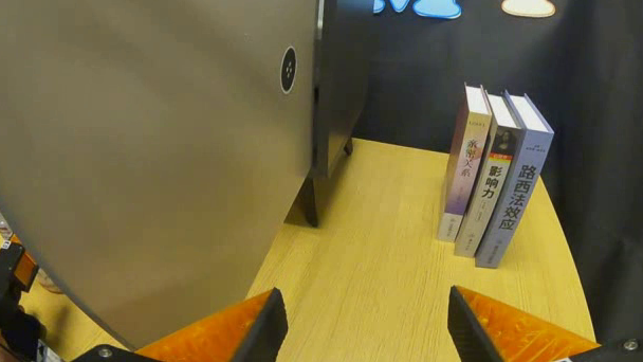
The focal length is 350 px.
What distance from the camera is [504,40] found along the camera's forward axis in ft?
2.43

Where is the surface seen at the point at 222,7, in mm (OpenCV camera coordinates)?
(-64, -116, 174)

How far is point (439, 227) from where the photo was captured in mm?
514

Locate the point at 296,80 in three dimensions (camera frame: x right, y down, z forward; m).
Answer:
(-0.028, -0.118, 0.339)

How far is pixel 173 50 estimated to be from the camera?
0.489 feet

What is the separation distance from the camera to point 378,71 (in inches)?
33.30

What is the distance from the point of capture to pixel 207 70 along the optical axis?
0.609 feet

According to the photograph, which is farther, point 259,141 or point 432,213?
point 432,213

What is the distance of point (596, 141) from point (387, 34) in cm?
66.3

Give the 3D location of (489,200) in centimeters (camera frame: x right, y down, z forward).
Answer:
(22.4, 3.5, 41.5)

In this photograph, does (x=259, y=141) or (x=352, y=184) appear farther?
(x=352, y=184)

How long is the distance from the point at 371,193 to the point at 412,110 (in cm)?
37.2

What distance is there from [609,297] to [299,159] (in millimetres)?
893

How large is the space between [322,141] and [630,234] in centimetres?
79.8

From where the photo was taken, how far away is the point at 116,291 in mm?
143

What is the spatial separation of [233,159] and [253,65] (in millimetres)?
82

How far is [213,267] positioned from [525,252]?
1.582 feet

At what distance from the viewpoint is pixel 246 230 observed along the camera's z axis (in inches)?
12.04

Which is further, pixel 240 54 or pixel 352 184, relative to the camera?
pixel 352 184

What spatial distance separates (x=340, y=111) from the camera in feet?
1.60

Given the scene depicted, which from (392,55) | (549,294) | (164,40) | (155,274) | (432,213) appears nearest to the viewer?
(164,40)

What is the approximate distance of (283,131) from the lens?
13.42 inches

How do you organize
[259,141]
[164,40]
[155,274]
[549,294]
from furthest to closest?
[549,294] → [259,141] → [155,274] → [164,40]
